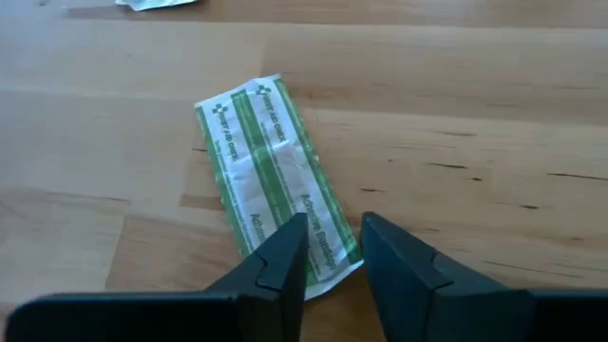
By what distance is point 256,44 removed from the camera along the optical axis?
0.13 metres

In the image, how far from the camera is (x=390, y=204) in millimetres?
111

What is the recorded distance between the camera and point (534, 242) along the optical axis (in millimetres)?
103

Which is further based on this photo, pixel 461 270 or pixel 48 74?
pixel 48 74

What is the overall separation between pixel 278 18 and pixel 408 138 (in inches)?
3.07

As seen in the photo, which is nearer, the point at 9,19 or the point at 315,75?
the point at 315,75

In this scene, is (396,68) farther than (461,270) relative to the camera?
Yes

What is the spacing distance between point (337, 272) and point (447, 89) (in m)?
0.08

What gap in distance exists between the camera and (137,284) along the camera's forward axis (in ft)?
0.37

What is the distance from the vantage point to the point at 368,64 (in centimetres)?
12.6

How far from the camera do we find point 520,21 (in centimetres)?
12.4

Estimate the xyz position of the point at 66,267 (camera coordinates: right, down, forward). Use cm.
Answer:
(-9.3, 3.7, 11.7)

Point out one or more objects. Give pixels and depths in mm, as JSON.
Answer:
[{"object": "green-and-white strip", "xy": [275, 180], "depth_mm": 117}]

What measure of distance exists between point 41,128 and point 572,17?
22.9cm

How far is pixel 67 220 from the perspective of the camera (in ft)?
0.40

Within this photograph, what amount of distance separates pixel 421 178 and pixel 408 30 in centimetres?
6.3

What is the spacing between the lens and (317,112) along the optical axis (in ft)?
0.40

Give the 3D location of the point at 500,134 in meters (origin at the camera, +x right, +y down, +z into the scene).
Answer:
(0.071, -0.014, 0.114)
